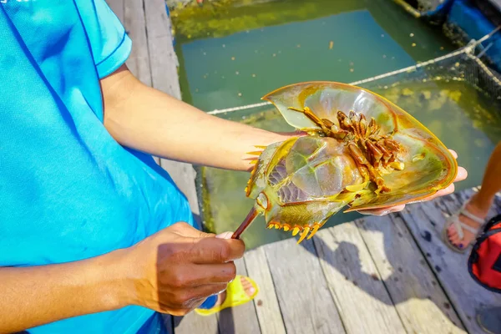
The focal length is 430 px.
Could you check which is nearer to the camera, the horseshoe crab or the sandal at column 232, row 296? The horseshoe crab.
For a two-finger grasp, how wide is the horseshoe crab? No need to be exact. 0.18 m.
